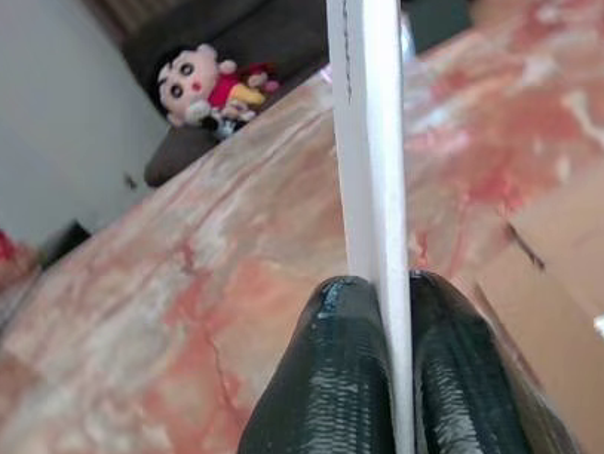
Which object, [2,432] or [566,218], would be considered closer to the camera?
[566,218]

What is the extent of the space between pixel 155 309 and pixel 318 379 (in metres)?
0.482

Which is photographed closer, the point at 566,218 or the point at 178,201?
the point at 566,218

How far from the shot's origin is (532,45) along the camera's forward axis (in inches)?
18.00

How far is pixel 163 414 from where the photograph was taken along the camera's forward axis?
37.6cm

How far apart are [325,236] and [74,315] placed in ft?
1.182

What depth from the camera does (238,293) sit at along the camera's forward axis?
1.458 ft

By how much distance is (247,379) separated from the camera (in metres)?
0.348

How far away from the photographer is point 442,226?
33.9cm

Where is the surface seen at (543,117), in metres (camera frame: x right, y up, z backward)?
(0.147, 0.066, -0.362)

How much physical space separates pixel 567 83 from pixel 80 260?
66.1 cm

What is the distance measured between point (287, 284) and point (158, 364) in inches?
4.61

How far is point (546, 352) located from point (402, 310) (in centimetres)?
16.7

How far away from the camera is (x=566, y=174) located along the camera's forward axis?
0.998 feet

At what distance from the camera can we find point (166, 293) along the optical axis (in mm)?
535

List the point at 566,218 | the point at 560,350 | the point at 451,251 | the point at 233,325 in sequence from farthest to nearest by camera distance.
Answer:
the point at 233,325 → the point at 451,251 → the point at 566,218 → the point at 560,350

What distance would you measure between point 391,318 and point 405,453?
16mm

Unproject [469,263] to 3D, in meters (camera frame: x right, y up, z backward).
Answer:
(0.083, -0.018, -0.296)

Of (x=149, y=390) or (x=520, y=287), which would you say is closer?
(x=520, y=287)

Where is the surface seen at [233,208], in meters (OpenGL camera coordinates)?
(-0.066, 0.018, -0.597)

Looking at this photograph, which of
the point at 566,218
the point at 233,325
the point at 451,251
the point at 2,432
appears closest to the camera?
the point at 566,218

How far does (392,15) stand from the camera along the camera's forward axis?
7.9cm

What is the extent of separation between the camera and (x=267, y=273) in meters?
0.438
